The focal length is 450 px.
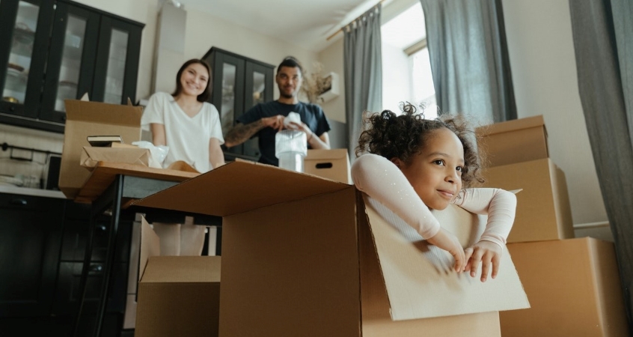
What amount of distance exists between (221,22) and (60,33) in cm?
139

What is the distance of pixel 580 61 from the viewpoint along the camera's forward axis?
2.07 m

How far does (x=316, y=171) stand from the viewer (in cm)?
189

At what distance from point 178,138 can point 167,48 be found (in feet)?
5.41

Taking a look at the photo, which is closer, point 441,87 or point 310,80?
point 441,87

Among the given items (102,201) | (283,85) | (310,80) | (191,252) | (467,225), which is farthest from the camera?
(310,80)

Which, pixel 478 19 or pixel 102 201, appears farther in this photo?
pixel 478 19

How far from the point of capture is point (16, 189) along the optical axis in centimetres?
242

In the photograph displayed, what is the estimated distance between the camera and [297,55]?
4.39 meters

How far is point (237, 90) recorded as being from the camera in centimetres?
354

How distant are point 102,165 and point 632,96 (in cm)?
201

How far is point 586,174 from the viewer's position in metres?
2.07

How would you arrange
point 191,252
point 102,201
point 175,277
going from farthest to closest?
point 191,252
point 102,201
point 175,277

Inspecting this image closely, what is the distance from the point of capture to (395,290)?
23.1 inches

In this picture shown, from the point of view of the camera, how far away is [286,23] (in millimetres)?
4051

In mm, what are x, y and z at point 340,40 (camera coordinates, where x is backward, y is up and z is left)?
(-4273, 1219, -225)

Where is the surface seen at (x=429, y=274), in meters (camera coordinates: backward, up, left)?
(-0.66, -0.16, -0.17)

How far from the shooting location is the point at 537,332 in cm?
149

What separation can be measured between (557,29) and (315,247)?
2280 millimetres

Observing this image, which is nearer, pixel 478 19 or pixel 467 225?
pixel 467 225

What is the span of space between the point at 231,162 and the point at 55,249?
2.37 meters

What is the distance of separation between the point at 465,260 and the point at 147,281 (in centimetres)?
69

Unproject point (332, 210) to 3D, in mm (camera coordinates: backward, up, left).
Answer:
(-663, -62, -24)
